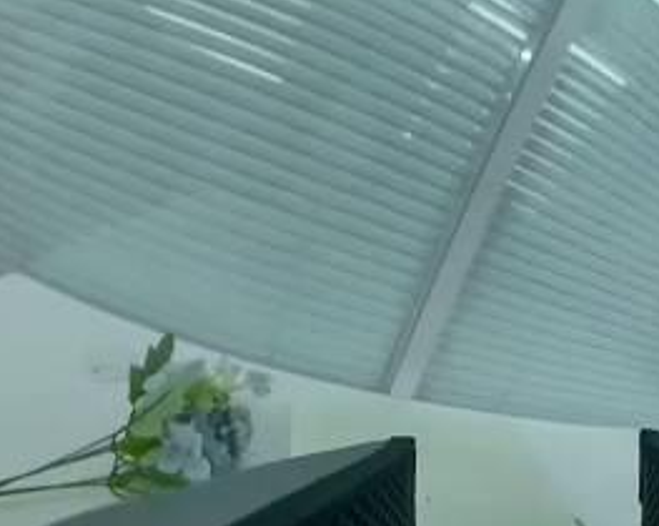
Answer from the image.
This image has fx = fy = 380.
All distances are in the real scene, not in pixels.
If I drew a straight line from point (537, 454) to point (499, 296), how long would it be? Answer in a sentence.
The direct distance between point (537, 454) and point (499, 296) works out to 221 mm.
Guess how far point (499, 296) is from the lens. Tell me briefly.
The range from the camera to point (499, 296) is 458 mm.
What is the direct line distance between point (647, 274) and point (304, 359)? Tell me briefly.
As the crow flies, point (647, 274) to point (304, 359) is 502 mm.
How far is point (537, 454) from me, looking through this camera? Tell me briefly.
Looking through the camera, point (537, 454) is about 413 mm away.
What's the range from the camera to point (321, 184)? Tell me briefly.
The distance from the camera to point (321, 184) is 428 mm.
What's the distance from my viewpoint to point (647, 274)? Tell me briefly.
The depth at point (647, 274) is 415 mm.
